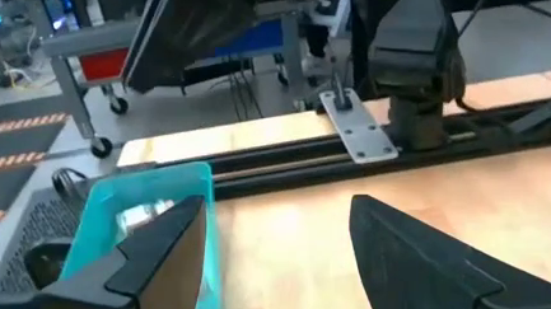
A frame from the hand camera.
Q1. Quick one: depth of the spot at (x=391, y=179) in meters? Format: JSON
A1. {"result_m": 0.471}

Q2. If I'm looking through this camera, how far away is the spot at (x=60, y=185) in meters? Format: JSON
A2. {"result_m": 1.012}

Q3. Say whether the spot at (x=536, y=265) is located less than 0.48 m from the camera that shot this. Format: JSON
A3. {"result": true}

